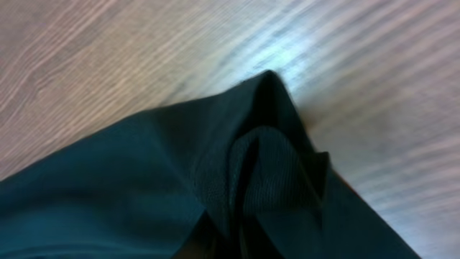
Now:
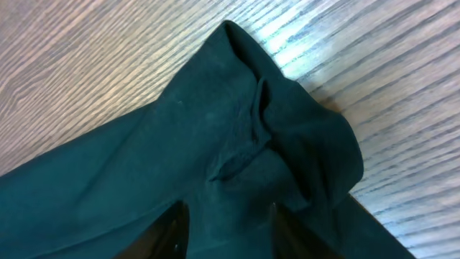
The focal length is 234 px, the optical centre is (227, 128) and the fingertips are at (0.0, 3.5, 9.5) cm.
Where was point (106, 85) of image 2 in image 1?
[118, 76]
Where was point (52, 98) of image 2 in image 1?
[68, 88]
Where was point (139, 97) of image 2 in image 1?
[146, 86]
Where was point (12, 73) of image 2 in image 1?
[33, 67]
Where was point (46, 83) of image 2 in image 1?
[63, 76]
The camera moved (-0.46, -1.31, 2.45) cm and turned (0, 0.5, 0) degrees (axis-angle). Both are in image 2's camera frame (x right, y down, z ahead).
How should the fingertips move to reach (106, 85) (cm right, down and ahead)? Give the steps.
In image 1: (118, 76)
Lens distortion: small, but there's too little parallax to triangulate reliably
Estimated depth ≈ 18.5 cm
Right of the camera = (x - centre x) · depth / focal length = (106 - 227) · 18.5 / 234 = -9.6 cm
Down from the camera = (y - centre y) · depth / focal length = (85 - 128) · 18.5 / 234 = -3.4 cm
From the fingertips = (right, down, depth) - fingertips = (-9.6, -3.4, 18.5) - (0.0, 3.5, 9.5) = (-9.6, -6.9, 9.0) cm
Between the fingers? no
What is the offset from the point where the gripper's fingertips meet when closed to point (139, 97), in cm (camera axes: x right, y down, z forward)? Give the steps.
In image 1: (146, 86)
Lens distortion: small
Without the rotation = (146, 86) rotated by (0, -0.5, 0) degrees = (144, 86)
Shift in y = 86 - 97 = -11 px
Pixels from centre = 86 - 128 = -42 px
Depth = (focal length · move down - pixels from centre · move ahead) / shift = (234 · (-1.31) - (-42) · 2.45) / (-11) = (-306.54 - (-102.9)) / (-11) = -203.64 / (-11) = 18.5 cm
Right of the camera ≈ -7.1 cm
Down from the camera ≈ -2.5 cm
From the fingertips = (right, down, depth) - fingertips = (-7.1, -2.5, 18.5) - (0.0, 3.5, 9.5) = (-7.1, -6.0, 9.0) cm
Between the fingers? no
